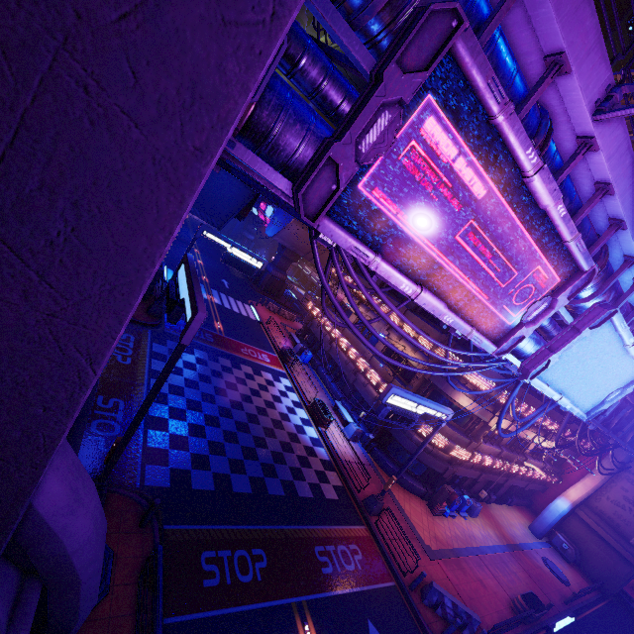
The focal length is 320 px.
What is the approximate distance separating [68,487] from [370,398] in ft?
73.0

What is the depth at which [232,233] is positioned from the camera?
225 ft

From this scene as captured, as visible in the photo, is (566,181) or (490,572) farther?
(490,572)

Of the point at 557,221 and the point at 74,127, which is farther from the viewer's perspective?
the point at 557,221

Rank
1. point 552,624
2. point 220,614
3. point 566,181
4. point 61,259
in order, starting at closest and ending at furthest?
point 61,259 < point 566,181 < point 220,614 < point 552,624

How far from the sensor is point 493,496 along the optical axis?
28250 millimetres

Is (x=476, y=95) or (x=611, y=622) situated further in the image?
(x=611, y=622)

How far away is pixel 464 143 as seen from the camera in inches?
193

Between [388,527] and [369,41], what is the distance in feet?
62.5

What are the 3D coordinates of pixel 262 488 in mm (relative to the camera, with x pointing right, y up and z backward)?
(-2531, -7913, -14594)

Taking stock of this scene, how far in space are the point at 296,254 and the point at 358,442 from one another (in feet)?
103

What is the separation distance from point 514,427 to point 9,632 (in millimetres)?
26843

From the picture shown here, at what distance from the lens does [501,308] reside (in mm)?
7609

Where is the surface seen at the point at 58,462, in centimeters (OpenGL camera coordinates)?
(-358, -201, -439)

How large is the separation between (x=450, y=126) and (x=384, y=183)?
1206mm

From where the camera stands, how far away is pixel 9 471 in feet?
11.5

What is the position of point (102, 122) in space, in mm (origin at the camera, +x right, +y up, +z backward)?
(-1694, 1538, -2504)

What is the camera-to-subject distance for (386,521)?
17.6m

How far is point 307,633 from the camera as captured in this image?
1037cm

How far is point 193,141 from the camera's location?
2.79 meters

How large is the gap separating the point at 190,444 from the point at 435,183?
47.2ft

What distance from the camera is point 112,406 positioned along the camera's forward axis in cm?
1363

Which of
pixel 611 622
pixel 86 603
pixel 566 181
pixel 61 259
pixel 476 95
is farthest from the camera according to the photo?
pixel 611 622
